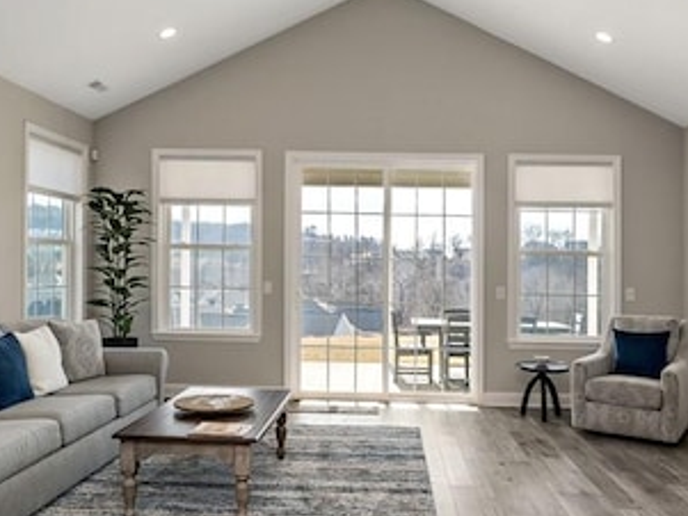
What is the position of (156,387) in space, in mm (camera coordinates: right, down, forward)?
(-1450, 1018, 5475)

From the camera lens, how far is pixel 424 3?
23.0 feet

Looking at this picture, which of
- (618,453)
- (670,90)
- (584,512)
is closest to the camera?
(584,512)

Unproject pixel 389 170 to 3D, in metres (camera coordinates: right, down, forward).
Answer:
(0.47, -0.86, 7.03)

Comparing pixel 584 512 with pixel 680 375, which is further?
pixel 680 375

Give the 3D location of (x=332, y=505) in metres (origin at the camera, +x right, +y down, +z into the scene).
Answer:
(-0.06, 1.35, 3.70)

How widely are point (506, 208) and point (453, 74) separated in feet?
4.66

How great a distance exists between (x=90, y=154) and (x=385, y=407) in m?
3.80

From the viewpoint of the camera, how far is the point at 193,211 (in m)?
7.15

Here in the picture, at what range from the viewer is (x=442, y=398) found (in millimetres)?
6890

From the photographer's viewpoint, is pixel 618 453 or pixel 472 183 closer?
pixel 618 453

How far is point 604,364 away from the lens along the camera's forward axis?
226 inches

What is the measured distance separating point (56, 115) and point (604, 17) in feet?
15.5

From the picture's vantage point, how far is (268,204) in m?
7.02

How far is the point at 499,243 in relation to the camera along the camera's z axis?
6844 millimetres

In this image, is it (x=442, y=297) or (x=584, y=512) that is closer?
(x=584, y=512)

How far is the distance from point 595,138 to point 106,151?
482 cm

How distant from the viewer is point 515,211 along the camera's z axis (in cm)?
687

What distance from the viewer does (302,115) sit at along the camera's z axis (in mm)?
7043

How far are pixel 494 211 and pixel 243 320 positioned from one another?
2.73 metres

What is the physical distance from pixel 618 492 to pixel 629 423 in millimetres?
1356

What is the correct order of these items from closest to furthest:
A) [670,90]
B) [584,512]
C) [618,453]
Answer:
[584,512], [618,453], [670,90]

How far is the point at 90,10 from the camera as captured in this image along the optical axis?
17.2 feet
